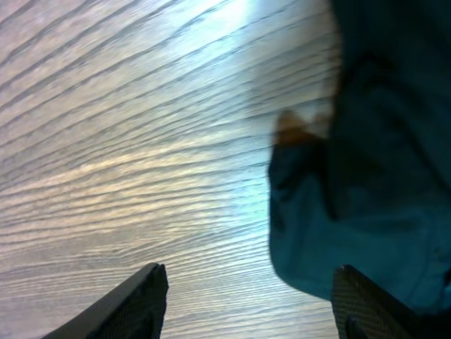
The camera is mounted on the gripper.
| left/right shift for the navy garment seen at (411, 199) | 3.1 inches right |
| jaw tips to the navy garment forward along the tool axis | 2.2 inches |
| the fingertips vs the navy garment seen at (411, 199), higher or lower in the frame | lower |
